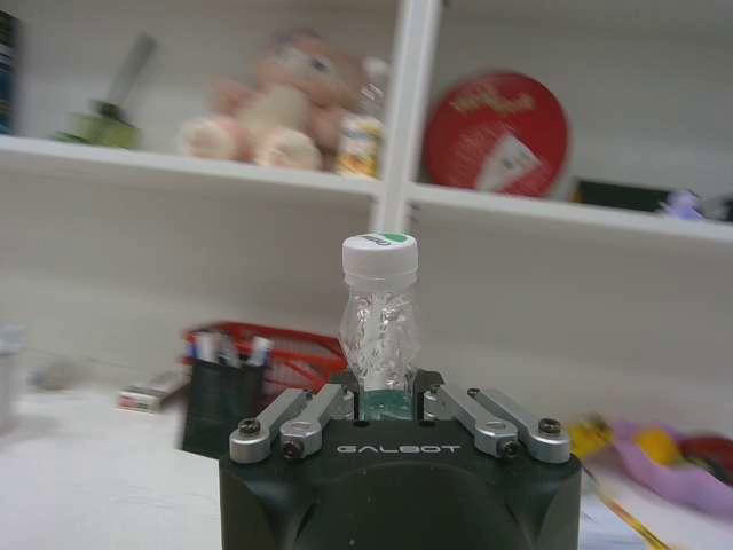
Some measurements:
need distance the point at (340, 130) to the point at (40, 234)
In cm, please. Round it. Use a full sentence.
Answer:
The vector from the point at (340, 130) to the point at (40, 234) has a length of 61 centimetres.
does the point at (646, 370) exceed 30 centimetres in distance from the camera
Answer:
yep
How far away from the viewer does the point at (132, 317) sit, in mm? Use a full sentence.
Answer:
The camera is separated from the point at (132, 317) by 809 millimetres.
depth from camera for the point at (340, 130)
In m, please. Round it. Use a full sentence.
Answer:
The range from the camera to the point at (340, 130) is 0.65 metres.
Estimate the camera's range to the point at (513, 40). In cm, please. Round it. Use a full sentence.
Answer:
The point at (513, 40) has a depth from the camera of 73 centimetres.
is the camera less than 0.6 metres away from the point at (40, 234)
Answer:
nope
